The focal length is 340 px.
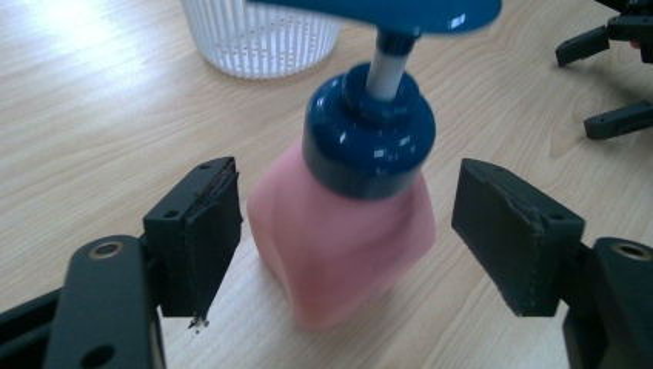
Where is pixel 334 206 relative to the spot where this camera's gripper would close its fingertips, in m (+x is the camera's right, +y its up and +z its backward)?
(-0.002, -0.011, 0.006)

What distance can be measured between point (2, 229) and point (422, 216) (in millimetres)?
235

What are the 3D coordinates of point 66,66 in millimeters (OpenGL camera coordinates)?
(-209, 95, -267)

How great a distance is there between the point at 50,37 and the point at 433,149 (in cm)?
33.5

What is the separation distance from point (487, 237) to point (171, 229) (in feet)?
0.262

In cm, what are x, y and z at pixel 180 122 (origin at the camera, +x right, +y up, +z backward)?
(-10.8, 4.7, -24.8)

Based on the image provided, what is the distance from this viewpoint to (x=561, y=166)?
0.261 meters

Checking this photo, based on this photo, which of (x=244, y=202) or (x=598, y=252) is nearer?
(x=598, y=252)

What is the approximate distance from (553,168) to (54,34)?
1.410 ft

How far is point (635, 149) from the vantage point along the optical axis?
280 mm

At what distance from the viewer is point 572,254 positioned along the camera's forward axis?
72 mm

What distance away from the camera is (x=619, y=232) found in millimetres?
234

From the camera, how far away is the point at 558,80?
32.1 centimetres

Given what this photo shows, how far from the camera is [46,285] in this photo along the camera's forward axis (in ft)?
0.587

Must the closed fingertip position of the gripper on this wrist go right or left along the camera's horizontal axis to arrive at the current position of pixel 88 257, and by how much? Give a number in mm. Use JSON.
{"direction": "left", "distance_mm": 53}

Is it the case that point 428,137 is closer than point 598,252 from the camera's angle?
No

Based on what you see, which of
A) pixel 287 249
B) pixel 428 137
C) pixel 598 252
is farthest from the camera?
pixel 287 249

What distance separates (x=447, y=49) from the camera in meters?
0.330

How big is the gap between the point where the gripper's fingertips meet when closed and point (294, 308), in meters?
0.080

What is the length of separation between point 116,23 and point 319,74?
192 mm

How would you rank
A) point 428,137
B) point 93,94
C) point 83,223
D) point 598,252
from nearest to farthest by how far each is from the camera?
point 598,252 < point 428,137 < point 83,223 < point 93,94

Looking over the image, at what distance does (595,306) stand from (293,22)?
0.238 meters

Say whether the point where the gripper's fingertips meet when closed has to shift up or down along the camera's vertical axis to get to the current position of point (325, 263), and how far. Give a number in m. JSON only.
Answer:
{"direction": "down", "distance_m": 0.031}

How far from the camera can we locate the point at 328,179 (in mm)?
95

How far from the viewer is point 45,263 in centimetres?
18.5

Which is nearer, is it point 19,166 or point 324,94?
point 324,94

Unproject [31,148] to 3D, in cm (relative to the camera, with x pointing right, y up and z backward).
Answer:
(-19.9, 2.5, -22.3)
